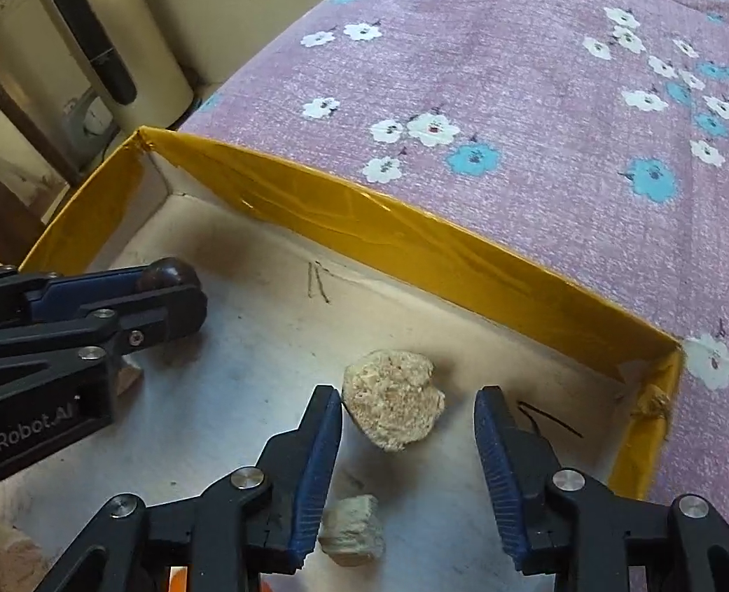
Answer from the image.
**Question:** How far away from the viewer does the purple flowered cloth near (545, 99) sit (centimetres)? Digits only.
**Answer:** 19.4

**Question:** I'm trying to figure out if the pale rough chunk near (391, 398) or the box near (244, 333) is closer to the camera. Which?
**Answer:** pale rough chunk

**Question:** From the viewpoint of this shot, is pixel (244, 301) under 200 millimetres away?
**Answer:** yep

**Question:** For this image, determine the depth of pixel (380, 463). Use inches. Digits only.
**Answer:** 5.0

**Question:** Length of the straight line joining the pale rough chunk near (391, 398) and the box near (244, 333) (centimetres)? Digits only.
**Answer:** 6.5

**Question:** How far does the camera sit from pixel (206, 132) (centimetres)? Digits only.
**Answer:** 23.3

